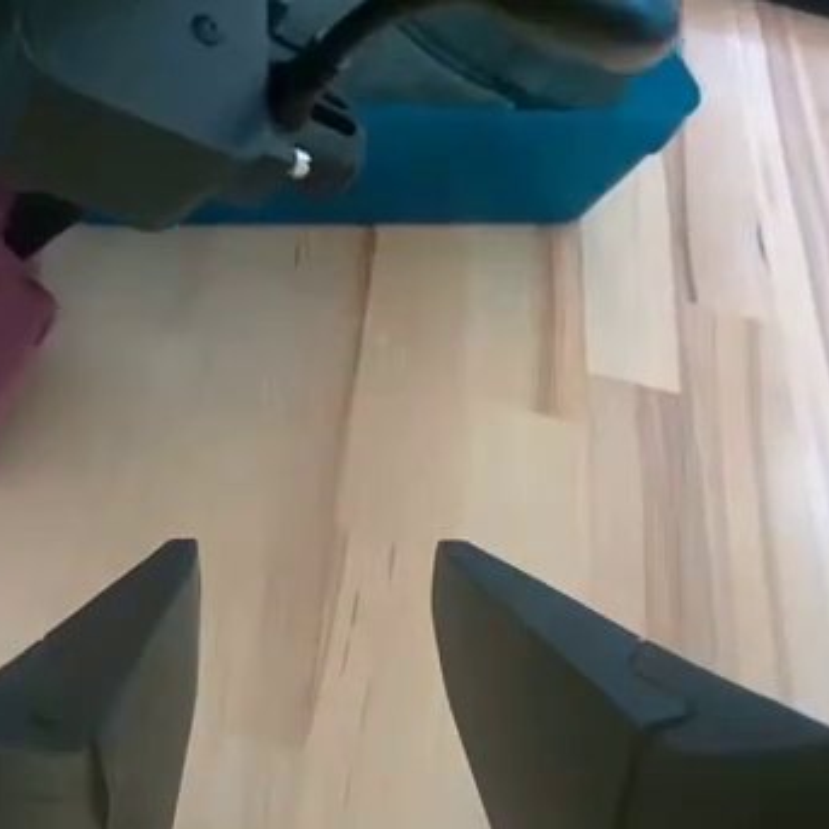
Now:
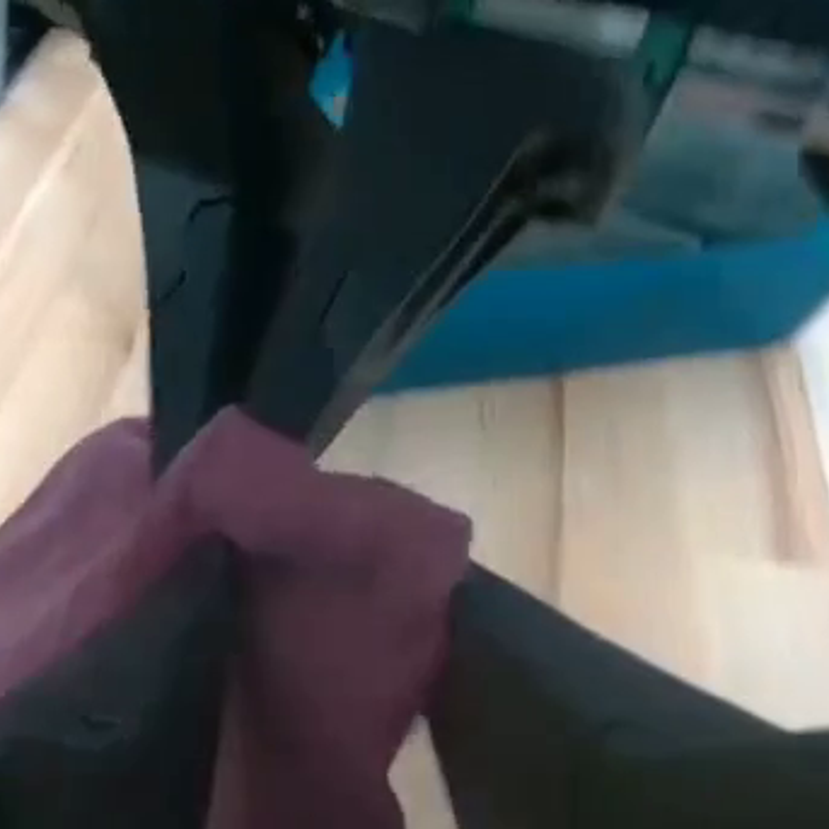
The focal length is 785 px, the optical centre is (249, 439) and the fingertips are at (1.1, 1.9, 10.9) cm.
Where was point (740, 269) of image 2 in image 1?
[545, 140]
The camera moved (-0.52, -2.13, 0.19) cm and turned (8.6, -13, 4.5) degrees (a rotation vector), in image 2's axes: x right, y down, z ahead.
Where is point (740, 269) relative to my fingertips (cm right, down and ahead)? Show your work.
Match in image 1: (545, 140)
Lens distortion: small
Corrected for the turn = (545, 140) rotated by (-8.6, 13, -4.5) degrees = (727, 212)
Disparity in y = 212 - 269 = -57 px
Pixels from centre = 212 - 439 = -227 px
Depth = (focal length · move down - pixels from centre · move ahead) / disparity = (785 · (-2.13) - (-227) · 0.19) / (-57) = (-1672.05 - (-43.13)) / (-57) = -1628.92 / (-57) = 28.6 cm
Right of the camera ≈ 18.1 cm
Down from the camera ≈ -6.3 cm
From the fingertips = (right, down, depth) - fingertips = (18.1, -6.3, 28.6) - (1.1, 1.9, 10.9) = (17.0, -8.2, 17.7) cm
Between the fingers? no
